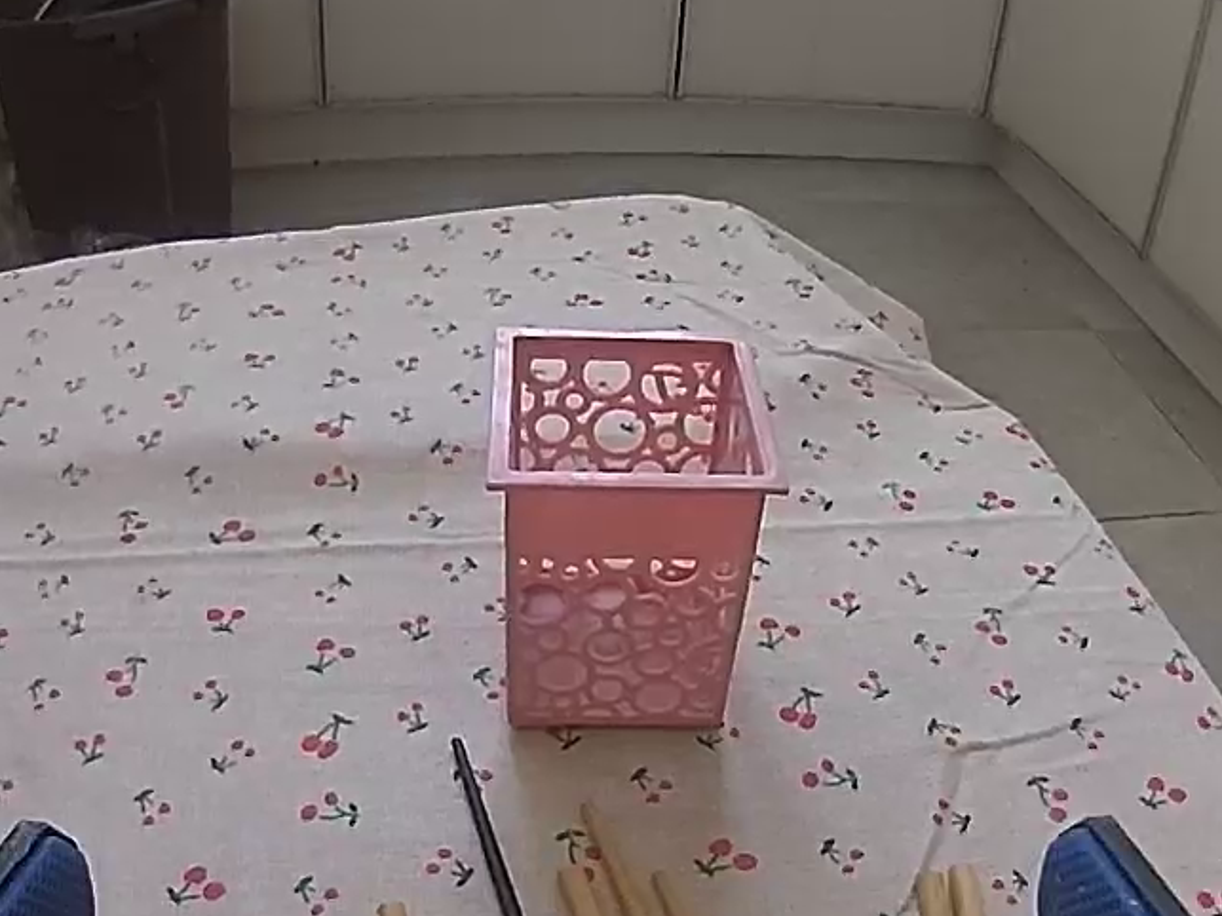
### Suppose you stand behind the camera facing the same way. Which shoulder, left or right, is the dark waste bin @ (113, 73) farther from?
right

### If this photo were rotated 180 degrees, would the dark waste bin @ (113, 73) end up right of centre?
yes

